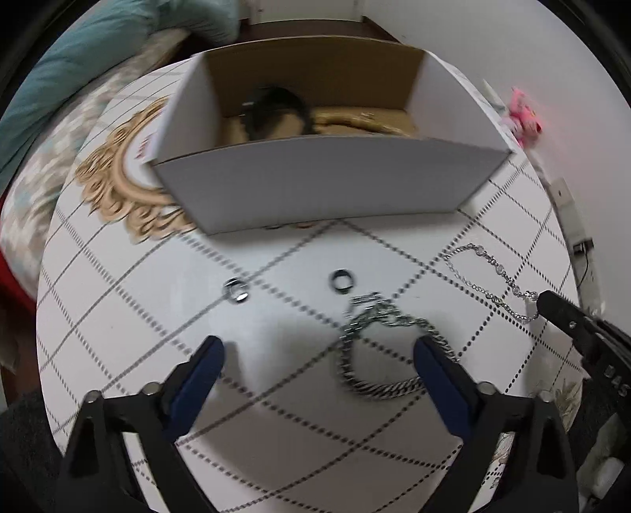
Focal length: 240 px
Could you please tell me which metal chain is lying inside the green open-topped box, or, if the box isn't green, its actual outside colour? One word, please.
White

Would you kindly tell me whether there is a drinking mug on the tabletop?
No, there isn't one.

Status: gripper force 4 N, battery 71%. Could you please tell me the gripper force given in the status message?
The gripper force is given as 4 N.

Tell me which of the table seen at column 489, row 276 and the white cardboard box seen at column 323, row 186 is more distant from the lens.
the table

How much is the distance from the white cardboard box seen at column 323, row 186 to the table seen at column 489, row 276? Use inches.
about 5.2 inches

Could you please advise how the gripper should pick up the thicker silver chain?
Pinch it gently by a section of its links and lift slowly so that it doesn't tangle or slide away.

